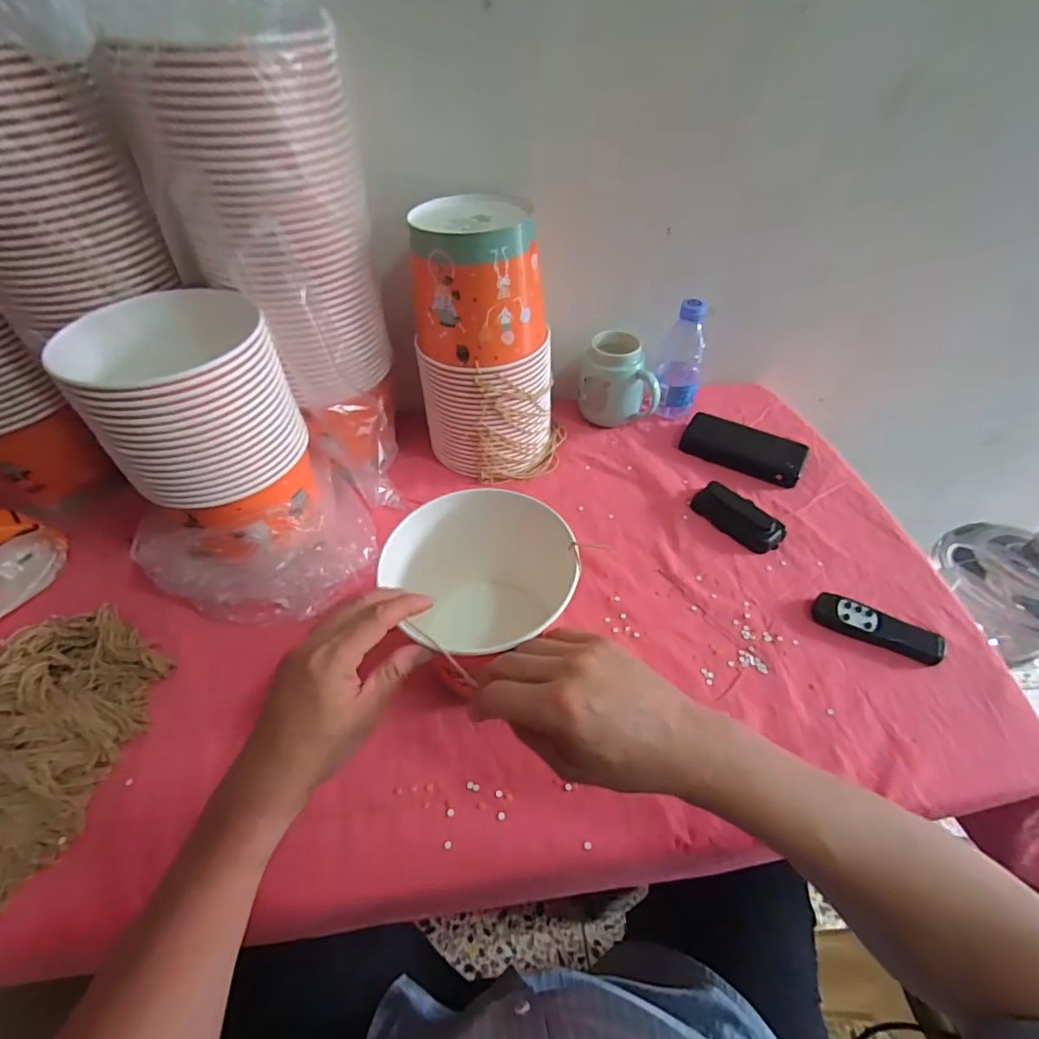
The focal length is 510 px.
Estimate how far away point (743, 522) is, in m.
0.595
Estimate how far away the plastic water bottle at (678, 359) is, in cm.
70.6
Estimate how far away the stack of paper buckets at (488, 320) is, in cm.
60.5
